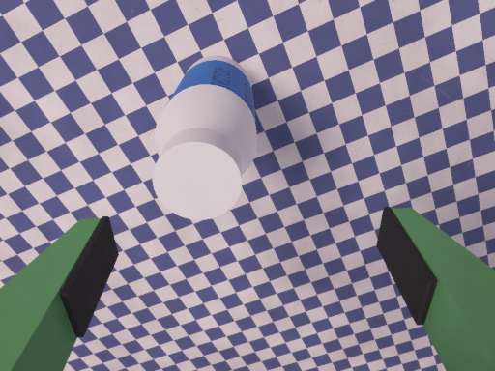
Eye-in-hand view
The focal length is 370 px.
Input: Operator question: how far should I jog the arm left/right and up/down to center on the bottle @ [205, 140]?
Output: left 0.013 m, up 0.033 m
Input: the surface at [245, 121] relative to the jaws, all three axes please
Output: left 0.000 m, up 0.029 m, forward 0.034 m
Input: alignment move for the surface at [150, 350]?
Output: left 0.088 m, down 0.224 m
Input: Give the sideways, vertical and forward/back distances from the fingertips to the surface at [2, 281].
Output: left 0.196 m, down 0.137 m, forward 0.119 m
